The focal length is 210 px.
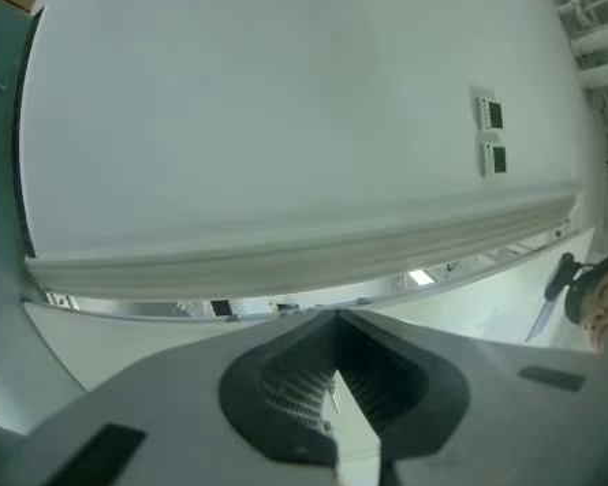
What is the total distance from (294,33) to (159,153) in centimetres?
36.2

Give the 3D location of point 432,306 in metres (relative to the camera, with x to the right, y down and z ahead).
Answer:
(0.245, 0.133, 0.355)

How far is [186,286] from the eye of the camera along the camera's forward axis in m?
0.40

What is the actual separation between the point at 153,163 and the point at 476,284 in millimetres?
713

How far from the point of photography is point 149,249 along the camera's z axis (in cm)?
40.3

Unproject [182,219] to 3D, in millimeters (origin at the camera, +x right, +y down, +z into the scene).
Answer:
(-250, -42, 399)

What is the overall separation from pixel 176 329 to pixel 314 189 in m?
0.37

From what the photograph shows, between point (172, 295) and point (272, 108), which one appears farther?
point (172, 295)

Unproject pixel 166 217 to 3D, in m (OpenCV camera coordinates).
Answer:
(-0.289, -0.044, 0.398)

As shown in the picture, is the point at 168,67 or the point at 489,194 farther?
the point at 489,194

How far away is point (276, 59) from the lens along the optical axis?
0.30 m

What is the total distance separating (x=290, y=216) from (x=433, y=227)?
29.6 cm

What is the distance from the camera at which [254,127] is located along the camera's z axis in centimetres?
34.3

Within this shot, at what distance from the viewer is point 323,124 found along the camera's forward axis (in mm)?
341

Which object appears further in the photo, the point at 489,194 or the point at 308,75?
the point at 489,194

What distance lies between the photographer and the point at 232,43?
0.937 ft

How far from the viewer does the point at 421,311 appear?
357 mm

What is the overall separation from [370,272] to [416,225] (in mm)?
133

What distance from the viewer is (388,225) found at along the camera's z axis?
38.1cm

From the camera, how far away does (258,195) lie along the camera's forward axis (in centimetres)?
38.4

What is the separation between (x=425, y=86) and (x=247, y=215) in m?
0.46
